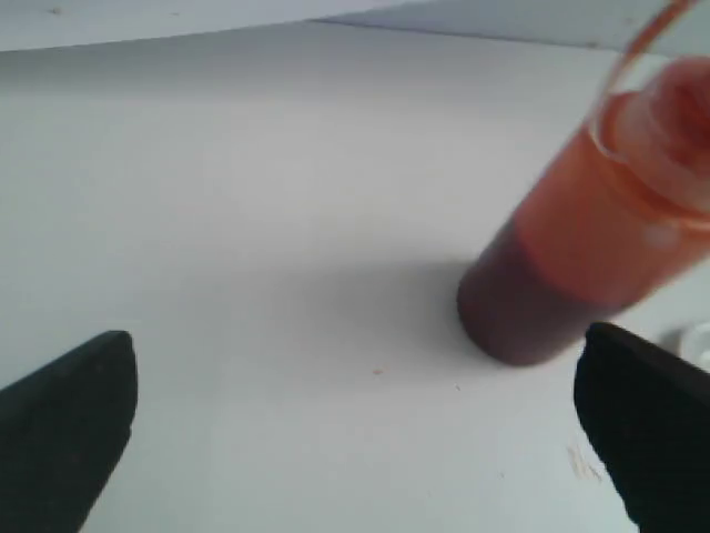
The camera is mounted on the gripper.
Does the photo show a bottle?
Yes.
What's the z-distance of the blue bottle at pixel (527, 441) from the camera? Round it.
I'd need a view that shows the blue bottle, and this one doesn't.
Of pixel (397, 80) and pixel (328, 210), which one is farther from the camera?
Pixel (397, 80).
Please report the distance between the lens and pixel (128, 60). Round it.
0.38 m.
